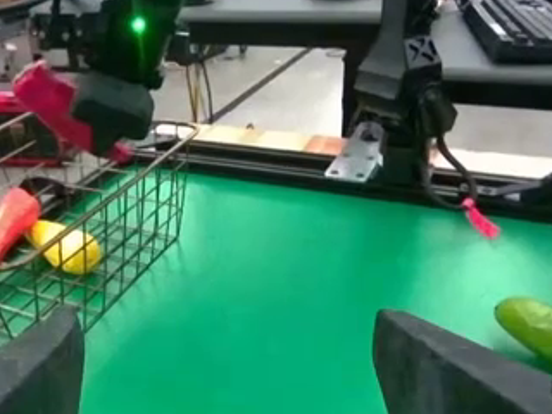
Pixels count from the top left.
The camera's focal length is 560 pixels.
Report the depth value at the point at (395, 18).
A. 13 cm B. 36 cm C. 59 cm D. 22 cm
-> C
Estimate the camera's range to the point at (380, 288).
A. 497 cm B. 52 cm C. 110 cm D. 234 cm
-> B
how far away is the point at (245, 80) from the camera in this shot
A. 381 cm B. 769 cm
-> A
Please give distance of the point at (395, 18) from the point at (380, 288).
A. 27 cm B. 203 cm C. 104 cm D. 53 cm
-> A
